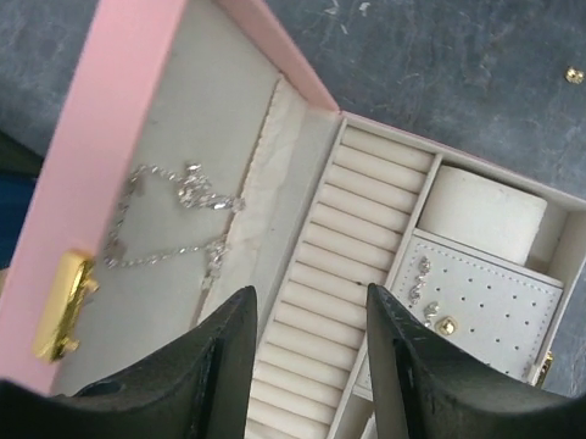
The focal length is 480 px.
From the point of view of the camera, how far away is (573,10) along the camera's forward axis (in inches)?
13.96

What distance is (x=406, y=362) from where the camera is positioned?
0.087 m

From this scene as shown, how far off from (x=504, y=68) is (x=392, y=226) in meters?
0.166

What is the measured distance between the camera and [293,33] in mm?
381

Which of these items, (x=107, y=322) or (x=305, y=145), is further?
(x=305, y=145)

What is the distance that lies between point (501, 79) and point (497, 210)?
0.130 m

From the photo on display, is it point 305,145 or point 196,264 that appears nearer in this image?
point 196,264

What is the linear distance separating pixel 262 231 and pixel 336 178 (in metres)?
0.062

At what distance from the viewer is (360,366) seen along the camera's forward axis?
295mm

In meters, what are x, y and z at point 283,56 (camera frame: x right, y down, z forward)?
(-0.004, -0.075, 0.223)

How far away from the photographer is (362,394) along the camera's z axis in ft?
0.958

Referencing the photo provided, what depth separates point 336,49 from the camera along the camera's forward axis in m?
0.376

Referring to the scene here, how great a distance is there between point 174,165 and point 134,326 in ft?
0.230

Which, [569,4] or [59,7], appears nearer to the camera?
[569,4]

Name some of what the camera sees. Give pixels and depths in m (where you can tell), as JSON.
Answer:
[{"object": "thin silvery chain", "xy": [194, 190]}, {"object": "cream cushion", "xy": [480, 210], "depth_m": 0.288}]

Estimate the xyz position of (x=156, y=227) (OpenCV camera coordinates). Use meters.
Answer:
(-0.055, 0.003, 0.195)

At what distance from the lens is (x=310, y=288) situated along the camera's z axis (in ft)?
1.006

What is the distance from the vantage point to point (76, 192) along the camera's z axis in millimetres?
141
